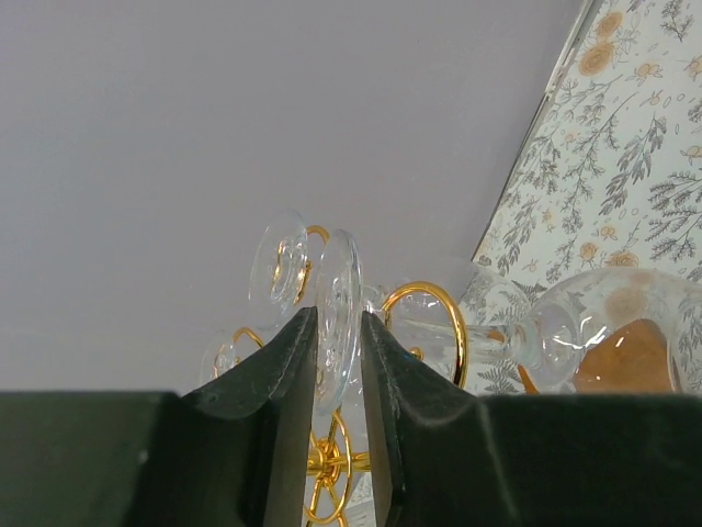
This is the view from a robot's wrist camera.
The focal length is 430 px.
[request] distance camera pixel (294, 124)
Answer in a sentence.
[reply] The estimated depth of pixel (294, 124) from the camera is 446 mm.
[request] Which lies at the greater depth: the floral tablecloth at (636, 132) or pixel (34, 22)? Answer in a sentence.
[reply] Comparing the floral tablecloth at (636, 132) with pixel (34, 22), the object at greater depth is the floral tablecloth at (636, 132).
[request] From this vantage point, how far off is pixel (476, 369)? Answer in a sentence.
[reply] Looking through the camera, pixel (476, 369) is about 539 mm away.
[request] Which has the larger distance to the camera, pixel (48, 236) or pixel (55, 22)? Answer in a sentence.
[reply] Of pixel (48, 236) and pixel (55, 22), the one farther from the camera is pixel (48, 236).
